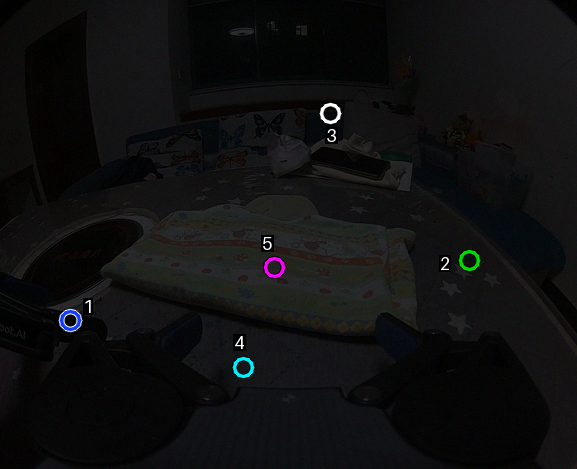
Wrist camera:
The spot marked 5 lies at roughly 23.4 centimeters from the camera.
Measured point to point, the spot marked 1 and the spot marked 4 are 12.1 centimeters apart.
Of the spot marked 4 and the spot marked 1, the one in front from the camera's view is the spot marked 1.
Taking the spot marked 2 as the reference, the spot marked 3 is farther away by 152.1 centimeters.
